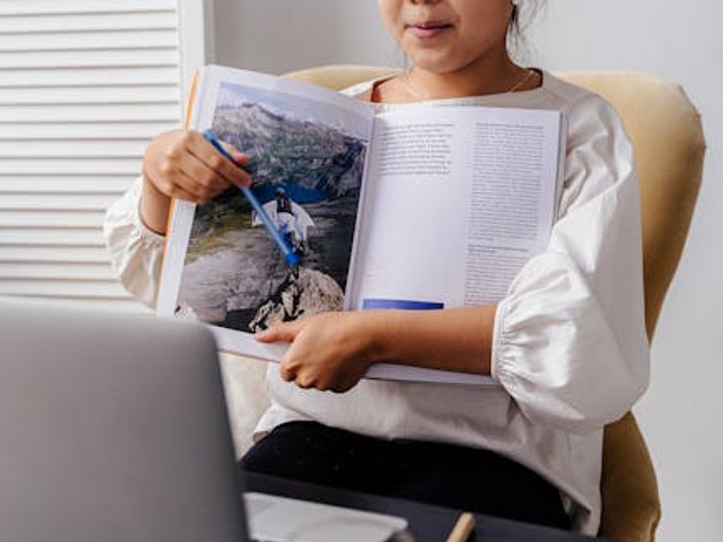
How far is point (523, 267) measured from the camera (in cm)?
97

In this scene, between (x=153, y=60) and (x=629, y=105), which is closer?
(x=629, y=105)

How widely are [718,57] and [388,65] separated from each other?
586 mm

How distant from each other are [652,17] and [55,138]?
3.55ft

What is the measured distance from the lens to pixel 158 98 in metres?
1.83

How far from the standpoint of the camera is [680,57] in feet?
5.88

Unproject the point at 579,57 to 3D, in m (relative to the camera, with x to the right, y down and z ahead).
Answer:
(0.39, -0.38, 1.82)

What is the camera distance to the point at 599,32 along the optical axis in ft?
5.93

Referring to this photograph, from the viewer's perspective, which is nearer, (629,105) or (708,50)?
(629,105)

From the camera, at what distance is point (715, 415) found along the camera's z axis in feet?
6.29

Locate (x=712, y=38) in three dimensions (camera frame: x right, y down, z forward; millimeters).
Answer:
(608, -402, 1780)

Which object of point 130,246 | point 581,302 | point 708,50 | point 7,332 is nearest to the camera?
point 7,332

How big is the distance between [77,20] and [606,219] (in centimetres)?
122

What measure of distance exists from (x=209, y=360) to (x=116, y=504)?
0.36 feet

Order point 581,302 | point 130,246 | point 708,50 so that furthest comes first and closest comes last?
1. point 708,50
2. point 130,246
3. point 581,302

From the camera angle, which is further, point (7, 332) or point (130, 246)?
point (130, 246)

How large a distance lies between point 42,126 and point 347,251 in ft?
3.57

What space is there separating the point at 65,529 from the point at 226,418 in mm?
134

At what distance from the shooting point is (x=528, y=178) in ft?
3.24

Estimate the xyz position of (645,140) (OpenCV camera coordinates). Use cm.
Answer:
(33, -15, 120)

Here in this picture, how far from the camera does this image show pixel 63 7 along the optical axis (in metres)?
1.83

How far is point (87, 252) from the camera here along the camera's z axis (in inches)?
75.2

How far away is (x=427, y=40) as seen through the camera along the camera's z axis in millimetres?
1070
